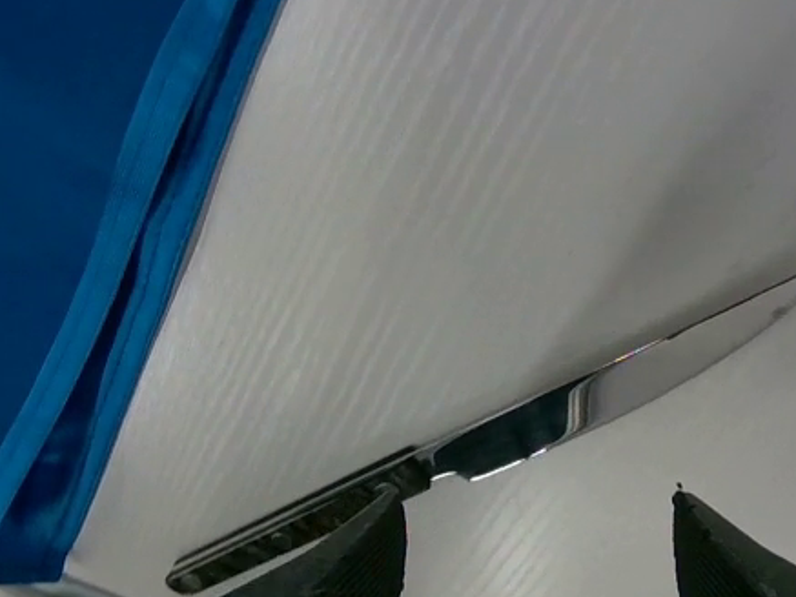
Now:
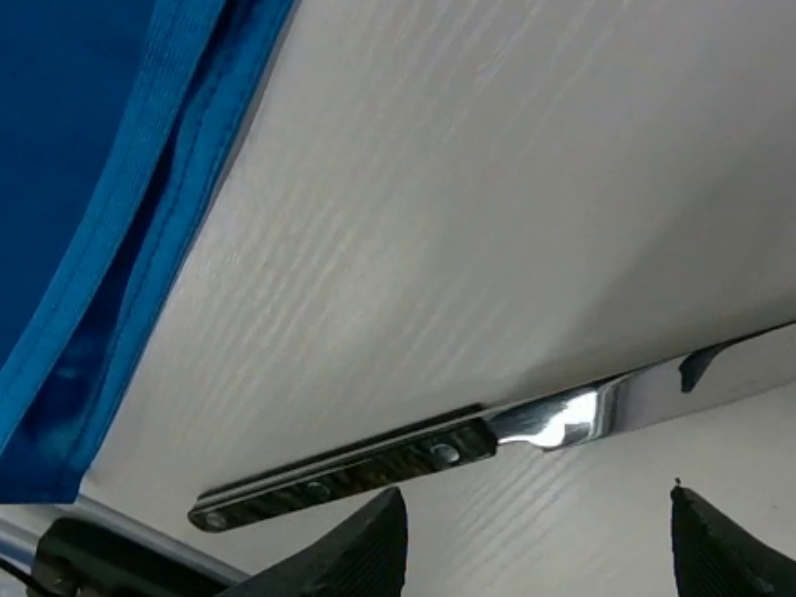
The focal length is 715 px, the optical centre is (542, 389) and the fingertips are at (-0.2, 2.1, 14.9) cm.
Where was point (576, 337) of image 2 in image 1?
[492, 374]
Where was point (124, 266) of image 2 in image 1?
[101, 356]
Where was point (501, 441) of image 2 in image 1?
[432, 478]
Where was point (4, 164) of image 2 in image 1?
out of view
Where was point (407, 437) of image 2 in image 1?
[353, 482]
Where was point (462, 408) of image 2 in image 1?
[398, 451]
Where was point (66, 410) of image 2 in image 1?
[50, 493]
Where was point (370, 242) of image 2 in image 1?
[306, 315]
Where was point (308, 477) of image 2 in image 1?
[271, 529]
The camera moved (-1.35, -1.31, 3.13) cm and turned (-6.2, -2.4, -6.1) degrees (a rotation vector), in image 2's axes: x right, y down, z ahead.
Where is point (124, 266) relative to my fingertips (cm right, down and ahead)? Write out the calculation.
Same point in image 1: (101, 356)
Lens distortion: small
Corrected for the turn = (101, 356) rotated by (6.2, 2.4, 6.1) degrees = (145, 235)
Parallax in y = 235 - 266 = -31 px
Pixels from centre = 235 - 389 = -154 px
Depth = (focal length * move down - pixels from centre * move ahead) / parallax = (715 * (-1.31) - (-154) * 3.13) / (-31) = (-936.65 - (-482.02)) / (-31) = -454.63 / (-31) = 14.7 cm
Right of the camera = (x - centre x) * depth / focal length = (124 - 542) * 14.7 / 715 = -8.6 cm
Down from the camera = (y - centre y) * depth / focal length = (266 - 389) * 14.7 / 715 = -2.5 cm
Offset = (right, down, depth) - fingertips = (-8.6, -2.5, 14.7) - (-0.2, 2.1, 14.9) = (-8.4, -4.6, -0.2) cm
Between the fingers? no
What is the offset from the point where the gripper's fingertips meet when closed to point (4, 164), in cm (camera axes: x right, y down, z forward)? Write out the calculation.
Same point in image 1: out of view, so can't triangulate
Estimated depth ~ 13.7 cm
Right of the camera ~ -10.5 cm
Down from the camera ~ -4.4 cm
Offset = (right, down, depth) - fingertips = (-10.5, -4.4, 13.7) - (-0.2, 2.1, 14.9) = (-10.3, -6.5, -1.2) cm
Between the fingers? no
